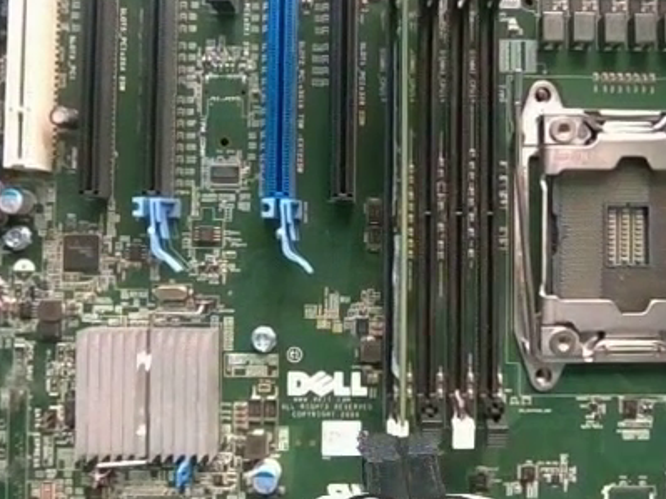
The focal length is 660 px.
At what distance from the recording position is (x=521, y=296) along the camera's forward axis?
0.217 metres

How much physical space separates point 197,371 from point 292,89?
0.096 metres

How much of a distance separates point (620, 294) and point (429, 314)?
0.064 metres

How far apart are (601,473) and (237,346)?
12.9 cm

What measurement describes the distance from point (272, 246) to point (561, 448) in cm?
11.8

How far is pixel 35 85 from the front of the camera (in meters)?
0.212

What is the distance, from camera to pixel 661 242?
21.4 centimetres

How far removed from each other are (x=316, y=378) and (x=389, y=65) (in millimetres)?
107

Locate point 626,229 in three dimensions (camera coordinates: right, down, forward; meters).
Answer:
(0.099, -0.007, 0.215)

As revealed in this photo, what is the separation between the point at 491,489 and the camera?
220 mm

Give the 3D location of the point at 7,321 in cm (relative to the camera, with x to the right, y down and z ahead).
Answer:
(-10.8, 2.4, 22.5)

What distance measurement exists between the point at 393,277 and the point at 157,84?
0.324 ft

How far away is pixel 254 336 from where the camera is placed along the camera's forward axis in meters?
0.221

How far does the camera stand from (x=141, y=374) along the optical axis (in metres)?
0.216

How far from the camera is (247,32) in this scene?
0.722 ft

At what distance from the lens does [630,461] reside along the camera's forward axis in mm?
219

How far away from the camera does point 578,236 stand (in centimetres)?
21.5

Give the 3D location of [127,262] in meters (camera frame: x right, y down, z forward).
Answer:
(-0.068, 0.004, 0.223)
